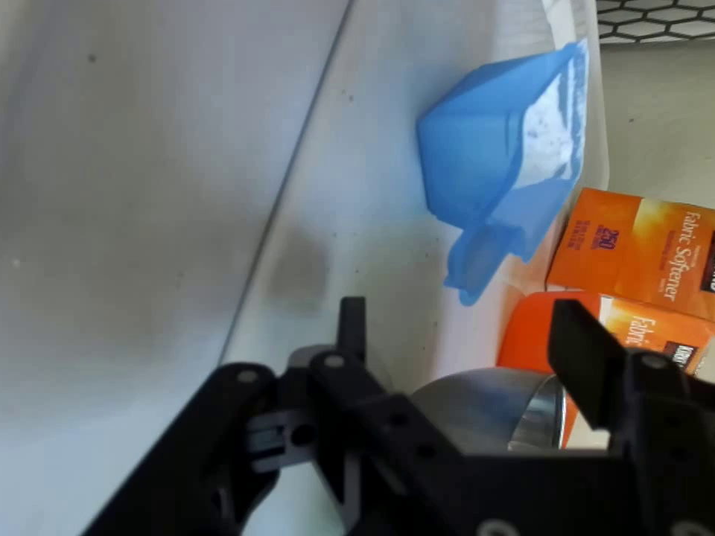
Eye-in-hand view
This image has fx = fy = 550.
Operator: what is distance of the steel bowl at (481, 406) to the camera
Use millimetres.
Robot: The camera is 192mm from the steel bowl at (481, 406).
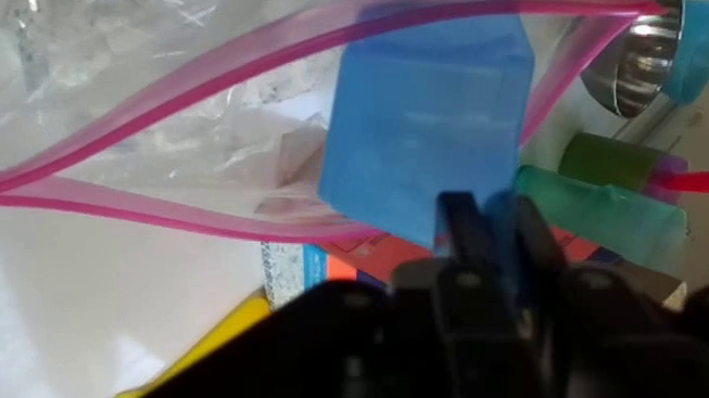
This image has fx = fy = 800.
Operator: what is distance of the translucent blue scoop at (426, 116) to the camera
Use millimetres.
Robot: The camera is 181mm from the translucent blue scoop at (426, 116).
